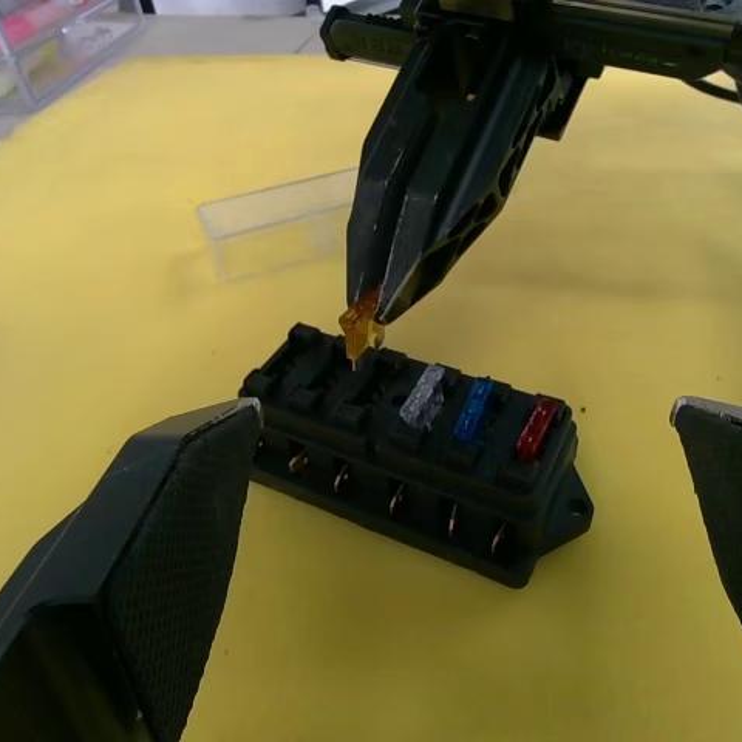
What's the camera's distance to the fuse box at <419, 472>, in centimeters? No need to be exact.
Close to 16 centimeters.
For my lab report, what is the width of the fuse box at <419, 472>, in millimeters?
50 millimeters
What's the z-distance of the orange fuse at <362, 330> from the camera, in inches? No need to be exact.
Close to 6 inches.
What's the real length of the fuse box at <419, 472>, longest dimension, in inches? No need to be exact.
My estimate is 4 inches.
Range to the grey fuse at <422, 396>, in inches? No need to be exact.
Roughly 6 inches.
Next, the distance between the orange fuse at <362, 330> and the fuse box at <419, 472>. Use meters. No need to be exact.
Roughly 0.04 meters.
